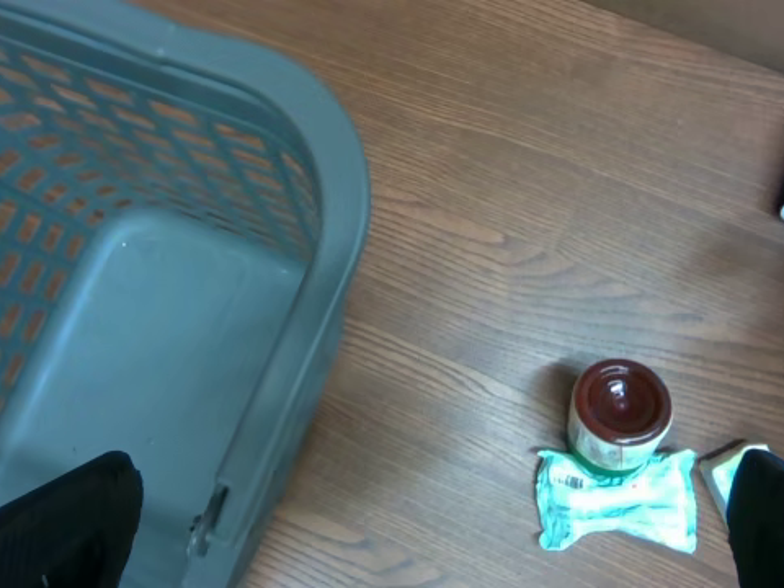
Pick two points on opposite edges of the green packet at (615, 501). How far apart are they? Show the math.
True size ≈ 11.9 cm
Edges: (538, 501), (694, 501)
Size in the image = 694 − 538 = 156 px
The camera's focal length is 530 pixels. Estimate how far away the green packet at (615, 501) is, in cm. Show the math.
Distance from the camera = focal length × true size ÷ size in the image = 530 × 11.9 ÷ 156 = 40.4 cm
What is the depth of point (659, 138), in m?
0.493
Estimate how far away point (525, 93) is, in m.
0.504
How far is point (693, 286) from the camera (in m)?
0.468
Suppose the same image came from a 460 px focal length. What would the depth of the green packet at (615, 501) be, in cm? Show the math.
Distance from the camera = focal length × true size ÷ size in the image = 460 × 11.9 ÷ 156 = 35.1 cm
